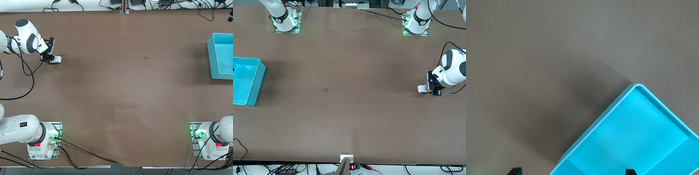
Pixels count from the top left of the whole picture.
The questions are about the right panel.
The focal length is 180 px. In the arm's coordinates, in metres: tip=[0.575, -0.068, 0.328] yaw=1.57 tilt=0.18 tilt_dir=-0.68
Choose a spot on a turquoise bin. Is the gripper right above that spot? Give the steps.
Turquoise bin: pixel (635, 149)
Spot straight below the gripper: (595, 100)
Gap right in the image ≈ 0.117 m
Gap up in the image ≈ -0.142 m
Image right, in the arm's axes = (cos(yaw), sin(yaw)) = (cos(1.57), sin(1.57)) = (0.001, 1.000)
Image up, in the arm's axes = (-sin(yaw), cos(yaw)) = (-1.000, 0.001)
Move = gap right · image right + gap up · image up = 0.117 · (0.001, 1.000) + (-0.142) · (-1.000, 0.001) = (0.142, 0.117) m
Goal = tip + move = (0.575, -0.068) + (0.142, 0.117) = (0.717, 0.049) m
Distance to move = √(0.142² + 0.117²) = 0.184 m
Lined up (within 0.02 m)? 0.184 ≥ 0.02, so no
